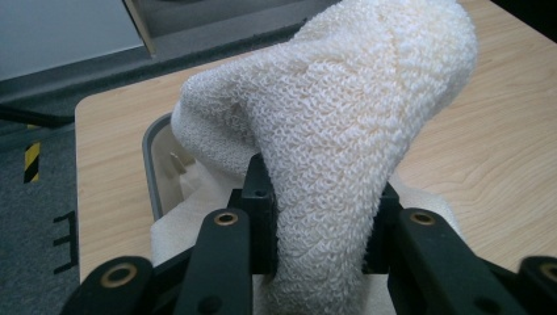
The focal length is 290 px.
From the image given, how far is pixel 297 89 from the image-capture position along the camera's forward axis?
0.082 meters

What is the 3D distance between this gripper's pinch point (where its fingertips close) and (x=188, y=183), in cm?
27.4

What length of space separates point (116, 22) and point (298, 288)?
4.871ft

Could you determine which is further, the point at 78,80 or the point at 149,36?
the point at 149,36

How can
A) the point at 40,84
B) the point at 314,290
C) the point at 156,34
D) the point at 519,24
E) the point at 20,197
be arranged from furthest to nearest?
the point at 156,34 → the point at 40,84 → the point at 20,197 → the point at 519,24 → the point at 314,290

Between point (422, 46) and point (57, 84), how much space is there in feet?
5.346

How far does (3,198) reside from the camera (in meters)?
1.008

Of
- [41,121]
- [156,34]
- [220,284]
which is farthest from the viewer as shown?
[156,34]

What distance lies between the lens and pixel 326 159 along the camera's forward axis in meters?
0.078

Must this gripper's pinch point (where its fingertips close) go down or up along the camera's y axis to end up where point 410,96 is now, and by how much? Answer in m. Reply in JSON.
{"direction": "up", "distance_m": 0.024}

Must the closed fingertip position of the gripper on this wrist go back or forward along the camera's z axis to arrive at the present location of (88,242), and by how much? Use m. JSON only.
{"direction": "forward", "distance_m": 0.210}

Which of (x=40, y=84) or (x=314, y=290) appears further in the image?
(x=40, y=84)

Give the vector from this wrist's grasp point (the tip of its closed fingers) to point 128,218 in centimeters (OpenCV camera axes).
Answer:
(-18.9, 6.5, 22.5)

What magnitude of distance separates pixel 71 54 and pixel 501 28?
5.014ft

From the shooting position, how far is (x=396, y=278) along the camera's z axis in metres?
0.076

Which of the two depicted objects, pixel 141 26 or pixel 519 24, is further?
pixel 141 26

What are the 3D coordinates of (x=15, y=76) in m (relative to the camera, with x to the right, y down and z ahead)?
(-1.139, -0.350, 1.224)

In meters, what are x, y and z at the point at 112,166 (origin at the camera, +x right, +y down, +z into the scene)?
(-0.221, 0.011, 0.377)

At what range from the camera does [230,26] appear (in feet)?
4.968

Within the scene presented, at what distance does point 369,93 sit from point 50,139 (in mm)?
1422

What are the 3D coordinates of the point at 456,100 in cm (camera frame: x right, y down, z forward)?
(27.1, -8.8, 43.2)

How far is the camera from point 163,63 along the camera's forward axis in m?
1.365

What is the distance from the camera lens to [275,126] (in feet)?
0.280

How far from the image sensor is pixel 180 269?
7.0cm

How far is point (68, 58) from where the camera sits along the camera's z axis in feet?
4.129

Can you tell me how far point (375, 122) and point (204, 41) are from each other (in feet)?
5.085

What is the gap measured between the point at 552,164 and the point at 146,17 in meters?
1.803
